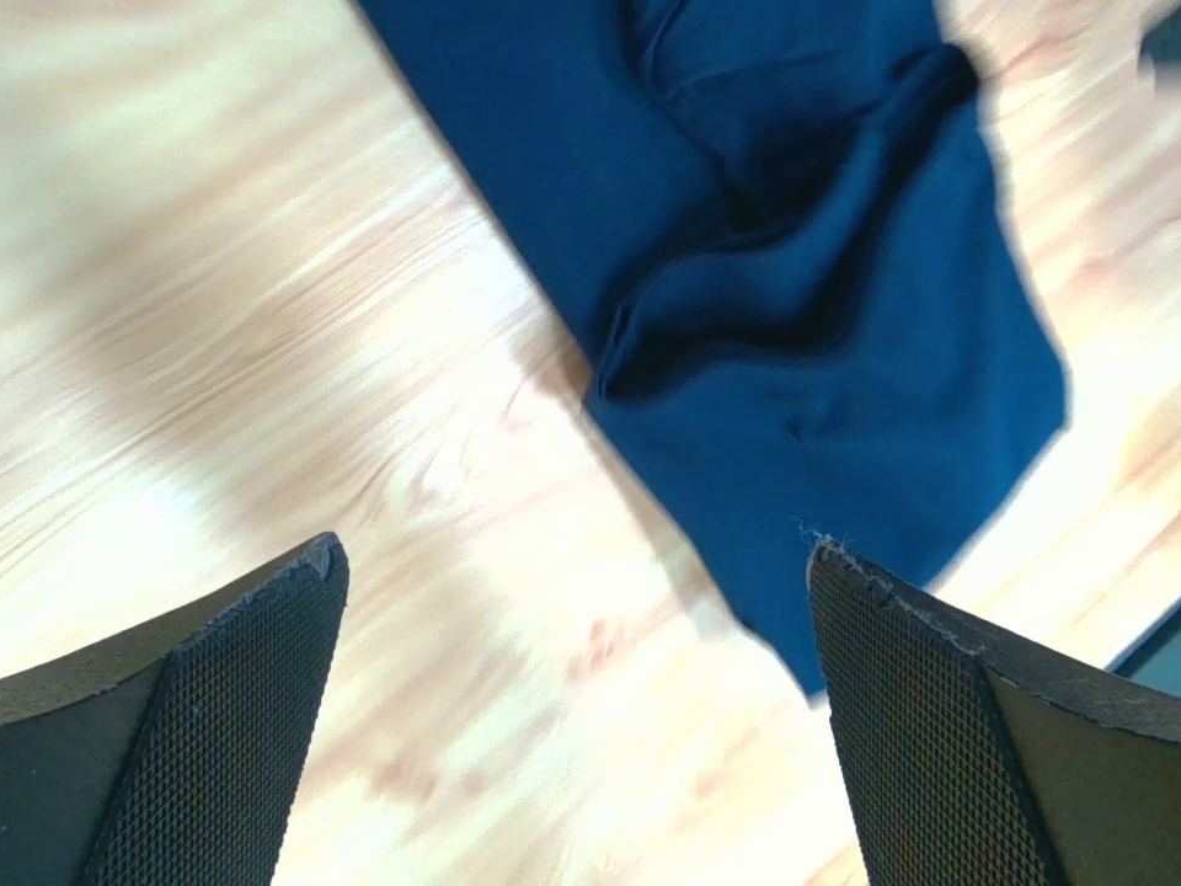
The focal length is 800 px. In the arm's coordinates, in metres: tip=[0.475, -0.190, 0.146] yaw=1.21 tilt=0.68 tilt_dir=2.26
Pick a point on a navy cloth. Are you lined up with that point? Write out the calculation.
Navy cloth: at (722, 151)
Going straight down, the gripper lands at: (434, 403)
Gap right in the picture ~ 0.098 m
Gap up in the picture ~ 0.078 m
Picture right, in the arm's axes = (cos(yaw), sin(yaw)) = (cos(1.21), sin(1.21)) = (0.353, 0.936)
Picture up, in the arm's axes = (-sin(yaw), cos(yaw)) = (-0.936, 0.353)
Move = gap right * picture right + gap up * picture up = 0.098 * (0.353, 0.936) + 0.078 * (-0.936, 0.353) = (-0.038, 0.119) m
Goal = tip + move = (0.475, -0.190) + (-0.038, 0.119) = (0.437, -0.071) m
Distance to move = sqrt((-0.038)**2 + 0.119**2) = 0.125 m
Lined up (within 0.02 m)? 0.125 >= 0.02, so no
